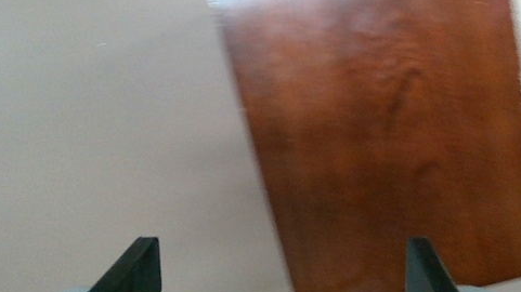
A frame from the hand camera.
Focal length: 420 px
### In the wrist camera, up or down from the end effector centerline, how far is the box @ (x=380, y=113)?
a. up by 2.8 cm
b. down by 2.8 cm
a

### How far do the fingertips need to slide left or right to match up with the box @ (x=380, y=113)?
a. left by 7.4 cm
b. right by 7.4 cm
b

